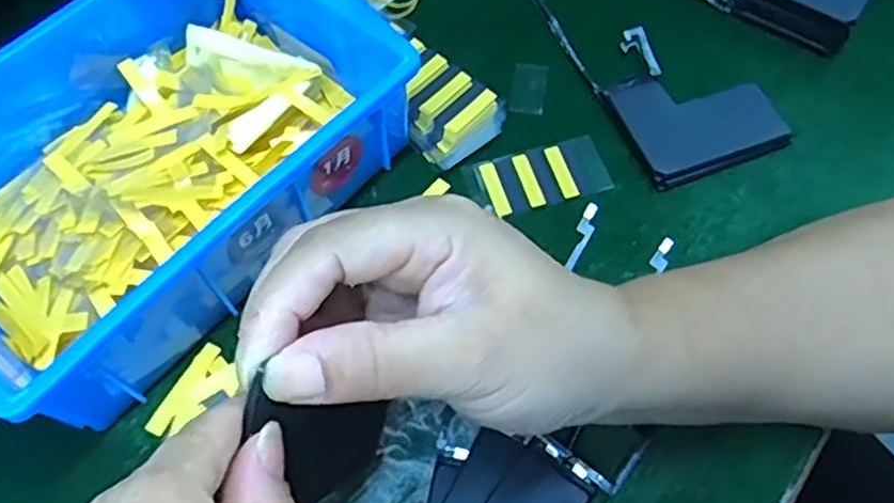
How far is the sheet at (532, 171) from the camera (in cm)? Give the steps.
Edges: (476, 195), (603, 162)
Physical size: about 6.3 cm
Size in pixels = sqrt((603 - 476)^2 + (195 - 162)^2) = 131 px
Focal length: about 700 px
Depth = focal length * physical size / size in pixels = 700 * 6.3 / 131 = 33.7 cm
